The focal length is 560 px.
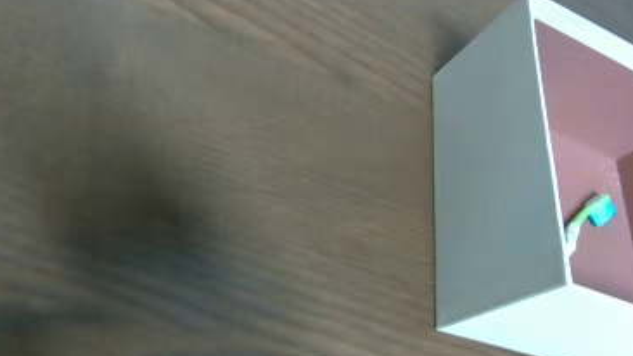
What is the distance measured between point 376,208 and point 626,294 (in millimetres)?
207

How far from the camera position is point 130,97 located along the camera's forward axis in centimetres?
29.1

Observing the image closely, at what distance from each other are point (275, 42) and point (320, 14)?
0.161 ft

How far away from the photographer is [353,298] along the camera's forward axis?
0.987 ft

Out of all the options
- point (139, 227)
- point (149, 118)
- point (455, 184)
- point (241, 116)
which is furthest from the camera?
point (455, 184)

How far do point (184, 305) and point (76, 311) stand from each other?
47 mm

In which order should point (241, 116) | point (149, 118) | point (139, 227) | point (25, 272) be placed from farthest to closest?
point (241, 116) > point (149, 118) > point (139, 227) > point (25, 272)

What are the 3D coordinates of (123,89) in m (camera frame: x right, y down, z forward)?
(-0.101, -0.046, 0.291)

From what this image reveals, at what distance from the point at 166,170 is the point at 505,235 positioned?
0.597 feet

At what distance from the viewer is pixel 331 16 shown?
0.392 metres

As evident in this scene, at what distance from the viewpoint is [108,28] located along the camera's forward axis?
30.3 centimetres

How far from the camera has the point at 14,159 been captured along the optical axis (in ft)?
0.815

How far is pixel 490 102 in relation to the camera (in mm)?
350

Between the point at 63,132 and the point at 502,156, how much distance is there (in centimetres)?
23.5

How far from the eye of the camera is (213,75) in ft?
1.059

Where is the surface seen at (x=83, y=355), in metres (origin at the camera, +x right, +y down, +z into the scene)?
(-0.097, 0.074, 0.227)

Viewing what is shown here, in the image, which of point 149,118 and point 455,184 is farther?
point 455,184

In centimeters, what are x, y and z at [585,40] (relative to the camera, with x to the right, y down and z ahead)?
(16.9, -8.6, 36.6)

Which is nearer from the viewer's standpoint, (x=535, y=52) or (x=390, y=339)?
(x=390, y=339)

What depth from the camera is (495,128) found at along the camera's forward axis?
339 millimetres

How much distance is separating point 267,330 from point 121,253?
0.257 ft

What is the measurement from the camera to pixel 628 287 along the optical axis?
40.7cm

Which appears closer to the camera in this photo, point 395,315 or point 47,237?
point 47,237
